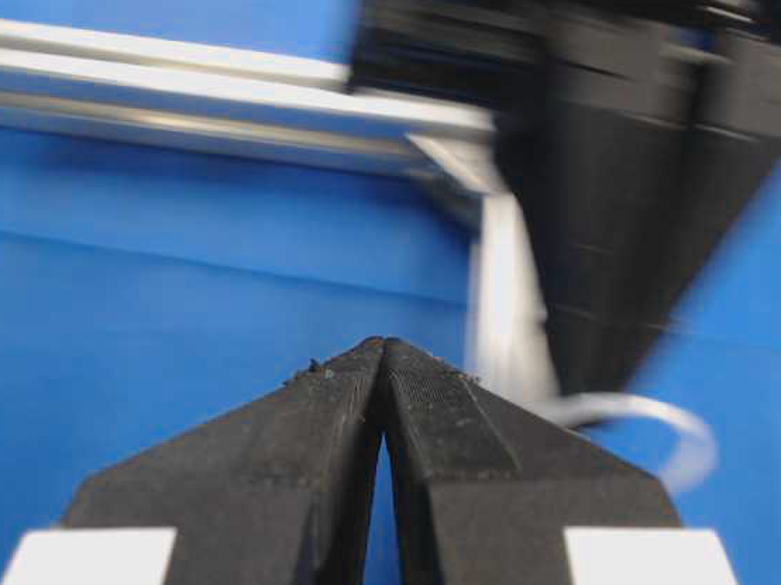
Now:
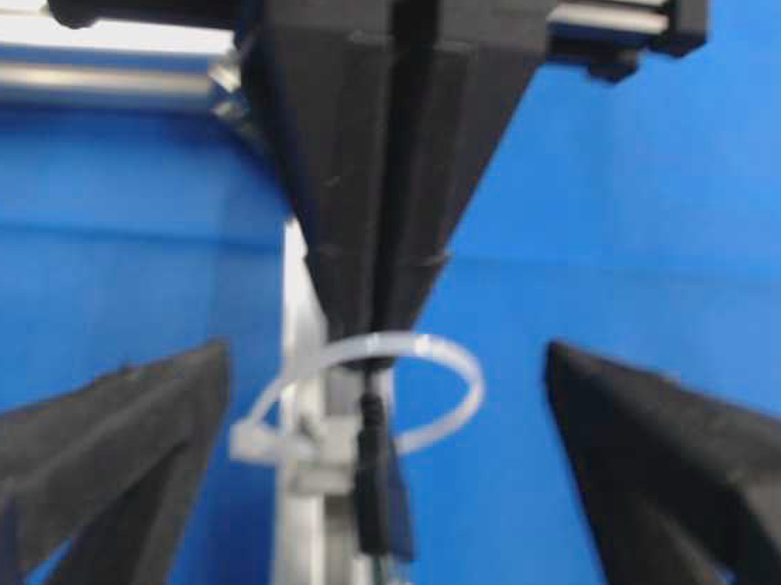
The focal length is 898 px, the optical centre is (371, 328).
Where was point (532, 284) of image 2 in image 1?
[708, 362]
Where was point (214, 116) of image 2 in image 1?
[409, 179]
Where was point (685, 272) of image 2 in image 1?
out of view
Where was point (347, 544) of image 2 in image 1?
out of view
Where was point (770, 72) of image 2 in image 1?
out of view
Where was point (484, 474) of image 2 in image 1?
hidden
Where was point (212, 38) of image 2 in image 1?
[415, 108]
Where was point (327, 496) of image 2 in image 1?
hidden
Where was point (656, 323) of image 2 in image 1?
out of view
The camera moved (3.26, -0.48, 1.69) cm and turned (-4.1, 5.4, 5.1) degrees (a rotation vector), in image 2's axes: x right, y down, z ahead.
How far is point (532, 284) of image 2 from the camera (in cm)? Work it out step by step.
Same point in image 1: (708, 362)
Lens distortion: small
Without the rotation = (708, 362) rotated by (4.1, -5.4, -5.1) degrees = (614, 272)
Parallax in x = 614 − 532 = 82 px
Pixels from centre = 614 − 371 = 243 px
Depth = (focal length × move right − pixels from centre × move ahead) ÷ parallax = (898 × 3.26 − 243 × 1.69) ÷ 82 = (2927.48 − 410.67) ÷ 82 = 2516.81 ÷ 82 = 30.7 cm
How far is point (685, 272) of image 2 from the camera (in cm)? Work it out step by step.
Same point in image 1: out of view, so can't triangulate
Depth by eye ≈ 31.7 cm
